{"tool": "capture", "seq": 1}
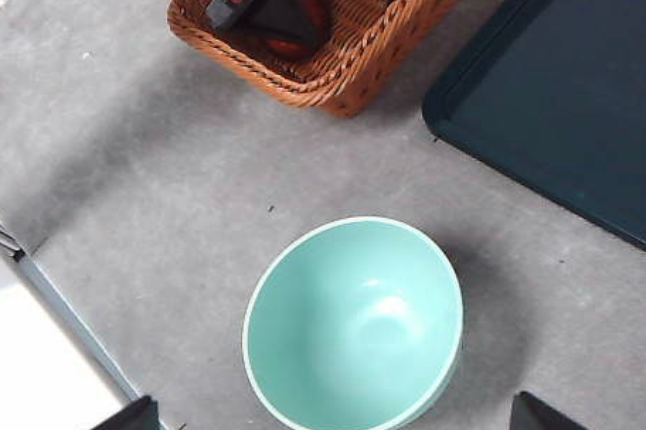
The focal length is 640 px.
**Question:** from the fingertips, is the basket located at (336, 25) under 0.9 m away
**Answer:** yes

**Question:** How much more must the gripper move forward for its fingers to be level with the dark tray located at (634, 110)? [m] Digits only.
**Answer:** 0.271

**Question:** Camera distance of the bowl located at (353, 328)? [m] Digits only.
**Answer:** 0.370

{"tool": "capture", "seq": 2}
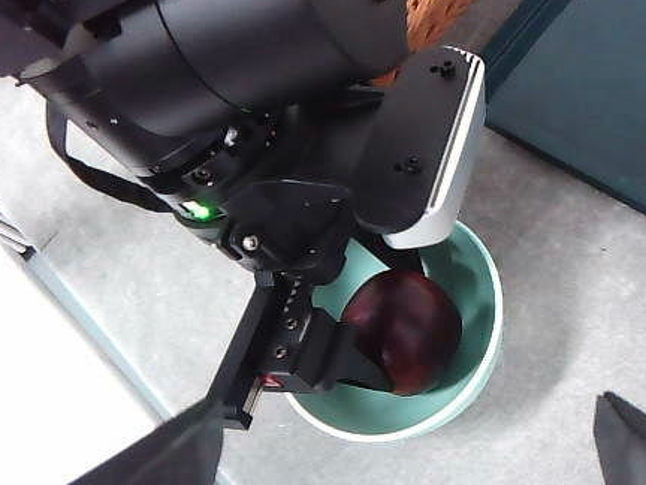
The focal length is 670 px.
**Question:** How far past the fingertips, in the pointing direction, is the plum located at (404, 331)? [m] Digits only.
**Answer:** 0.157

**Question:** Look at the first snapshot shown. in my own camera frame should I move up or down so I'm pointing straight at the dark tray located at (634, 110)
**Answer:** up

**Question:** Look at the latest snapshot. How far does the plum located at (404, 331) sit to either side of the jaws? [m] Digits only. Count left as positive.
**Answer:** 0.002

